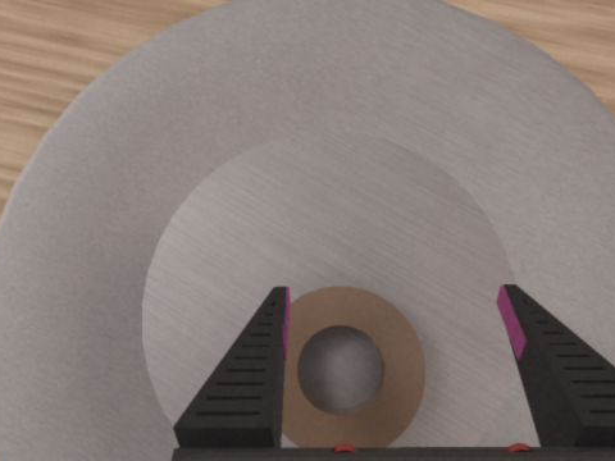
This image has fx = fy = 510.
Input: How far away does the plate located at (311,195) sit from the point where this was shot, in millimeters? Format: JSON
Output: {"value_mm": 218}
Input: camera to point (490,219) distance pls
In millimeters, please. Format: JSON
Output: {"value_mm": 211}
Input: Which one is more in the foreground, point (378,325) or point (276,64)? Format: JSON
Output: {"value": "point (378,325)"}
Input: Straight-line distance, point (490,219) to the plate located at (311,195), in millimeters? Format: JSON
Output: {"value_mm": 75}
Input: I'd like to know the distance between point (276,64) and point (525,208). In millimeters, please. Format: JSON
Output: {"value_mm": 121}
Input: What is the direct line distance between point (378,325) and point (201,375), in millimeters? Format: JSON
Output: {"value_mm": 75}
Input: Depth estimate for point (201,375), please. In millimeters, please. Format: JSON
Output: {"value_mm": 207}
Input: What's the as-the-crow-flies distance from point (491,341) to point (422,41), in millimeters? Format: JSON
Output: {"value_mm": 126}
